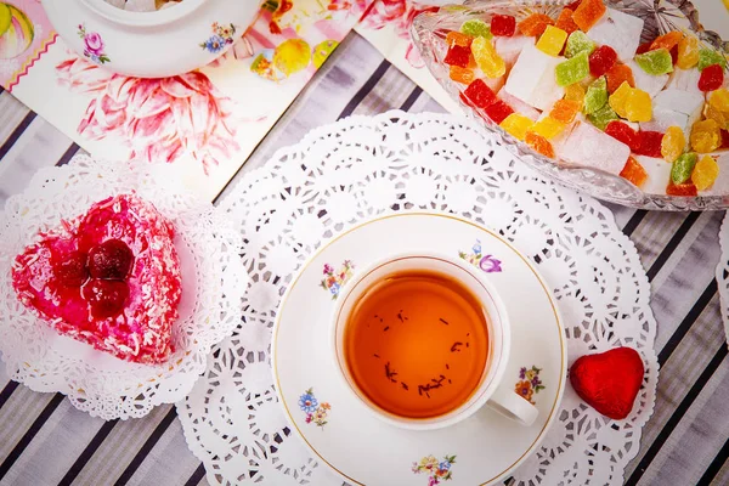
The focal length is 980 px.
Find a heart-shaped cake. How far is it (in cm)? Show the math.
Location: (107, 278)
Opposite edges: (37, 242), (176, 316)
Size in pixels = sqrt((176 - 37)**2 + (316 - 242)**2) = 157 px
Physical size ~ 8.3 cm
Distance from the camera = focal length * physical size / size in pixels = 980 * 8.3 / 157 = 51.8 cm
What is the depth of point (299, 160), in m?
0.547
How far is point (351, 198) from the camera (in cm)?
54.6
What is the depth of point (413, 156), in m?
0.547
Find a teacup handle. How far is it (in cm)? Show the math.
Location: (513, 406)
Opposite edges: (491, 395), (536, 418)
Size in pixels = sqrt((536 - 491)**2 + (418 - 395)**2) = 51 px
Physical size ~ 2.4 cm
Distance from the camera = focal length * physical size / size in pixels = 980 * 2.4 / 51 = 46.1 cm
